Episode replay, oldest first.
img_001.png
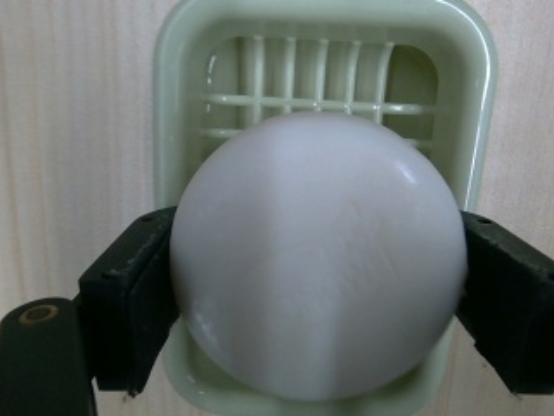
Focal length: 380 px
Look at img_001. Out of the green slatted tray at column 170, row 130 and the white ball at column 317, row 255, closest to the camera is the white ball.
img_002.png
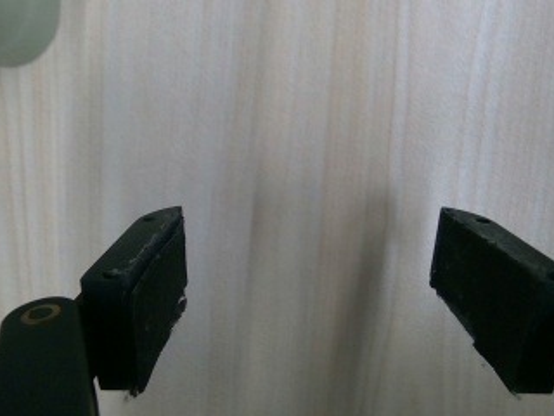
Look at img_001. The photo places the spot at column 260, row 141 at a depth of 7cm.
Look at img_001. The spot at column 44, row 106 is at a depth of 13cm.
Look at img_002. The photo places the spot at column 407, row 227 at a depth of 13cm.
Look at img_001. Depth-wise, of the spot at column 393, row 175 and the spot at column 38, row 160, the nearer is the spot at column 393, row 175.
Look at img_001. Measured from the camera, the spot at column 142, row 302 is 7cm away.
